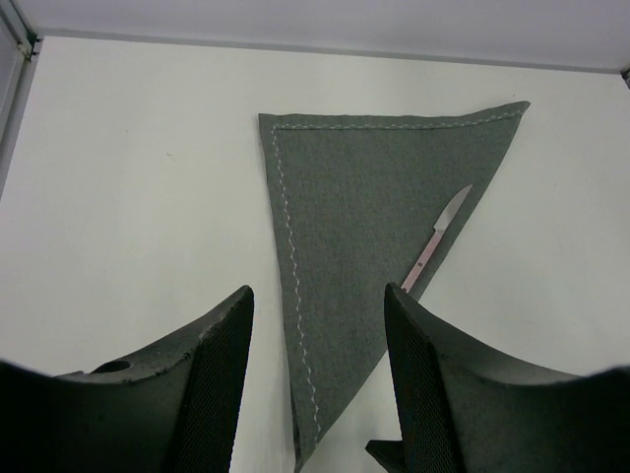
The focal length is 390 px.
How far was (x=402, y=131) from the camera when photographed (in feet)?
2.070

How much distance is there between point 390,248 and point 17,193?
19.07 inches

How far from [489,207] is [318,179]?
0.270 metres

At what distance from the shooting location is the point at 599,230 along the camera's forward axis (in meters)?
0.616

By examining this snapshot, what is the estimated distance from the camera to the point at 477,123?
668mm

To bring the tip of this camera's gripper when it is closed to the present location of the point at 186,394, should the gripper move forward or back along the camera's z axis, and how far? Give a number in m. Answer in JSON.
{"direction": "back", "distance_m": 0.074}

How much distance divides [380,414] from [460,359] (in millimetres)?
407

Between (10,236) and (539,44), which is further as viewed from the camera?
(539,44)

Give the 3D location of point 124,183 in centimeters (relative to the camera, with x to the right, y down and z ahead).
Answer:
(-26.0, -7.3, 50.8)

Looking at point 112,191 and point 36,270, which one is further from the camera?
point 112,191

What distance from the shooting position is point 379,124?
62.9cm

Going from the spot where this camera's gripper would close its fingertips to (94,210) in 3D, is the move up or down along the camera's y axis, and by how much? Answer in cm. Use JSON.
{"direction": "up", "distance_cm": 5.5}

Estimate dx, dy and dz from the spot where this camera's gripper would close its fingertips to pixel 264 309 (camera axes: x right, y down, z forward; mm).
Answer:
(-67, 68, 321)

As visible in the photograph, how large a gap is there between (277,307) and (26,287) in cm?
28.6

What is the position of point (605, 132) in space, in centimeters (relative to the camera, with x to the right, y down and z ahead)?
(54.0, -20.1, 72.2)

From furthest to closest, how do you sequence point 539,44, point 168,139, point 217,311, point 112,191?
point 539,44 > point 168,139 > point 112,191 > point 217,311

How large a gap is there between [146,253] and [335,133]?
1.077ft

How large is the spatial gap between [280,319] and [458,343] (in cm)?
39.6

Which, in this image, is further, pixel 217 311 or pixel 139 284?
pixel 139 284

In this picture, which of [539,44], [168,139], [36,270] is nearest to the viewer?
[36,270]

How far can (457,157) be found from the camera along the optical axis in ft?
2.058

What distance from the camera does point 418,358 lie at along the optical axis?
95 millimetres

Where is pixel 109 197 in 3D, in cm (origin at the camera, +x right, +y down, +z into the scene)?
(-27.3, -5.4, 49.6)

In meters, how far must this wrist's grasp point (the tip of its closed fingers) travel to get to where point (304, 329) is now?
0.329

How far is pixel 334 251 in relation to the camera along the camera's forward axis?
0.518 metres

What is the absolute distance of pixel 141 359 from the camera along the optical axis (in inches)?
3.07

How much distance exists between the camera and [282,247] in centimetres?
50.6
